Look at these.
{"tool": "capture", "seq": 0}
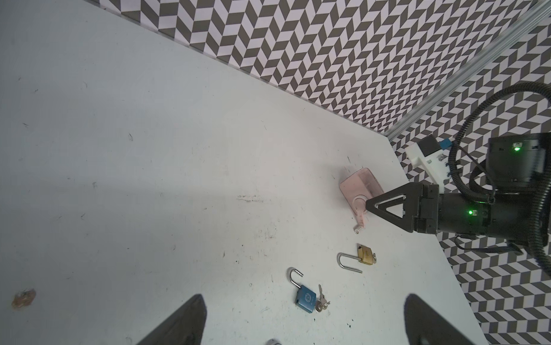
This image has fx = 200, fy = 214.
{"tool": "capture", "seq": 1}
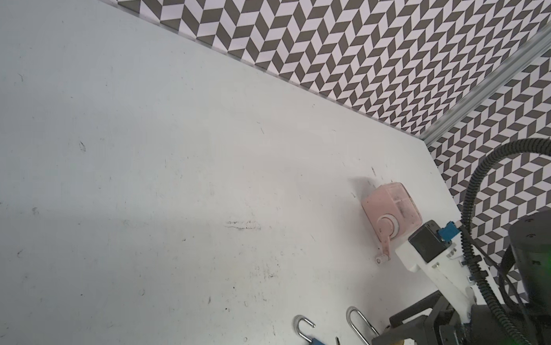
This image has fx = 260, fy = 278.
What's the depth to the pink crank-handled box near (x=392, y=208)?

0.374 m

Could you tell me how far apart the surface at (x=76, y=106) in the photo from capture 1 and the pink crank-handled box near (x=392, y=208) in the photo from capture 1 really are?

0.387 m

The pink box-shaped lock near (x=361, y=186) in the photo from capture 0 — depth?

0.382 m

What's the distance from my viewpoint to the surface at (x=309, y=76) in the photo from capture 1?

0.552 m

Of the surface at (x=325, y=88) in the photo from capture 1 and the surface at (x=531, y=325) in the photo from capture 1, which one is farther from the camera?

the surface at (x=325, y=88) in the photo from capture 1

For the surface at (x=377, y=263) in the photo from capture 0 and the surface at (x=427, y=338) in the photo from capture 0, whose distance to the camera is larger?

the surface at (x=377, y=263) in the photo from capture 0

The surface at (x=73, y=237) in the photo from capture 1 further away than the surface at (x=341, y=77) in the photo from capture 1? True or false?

false

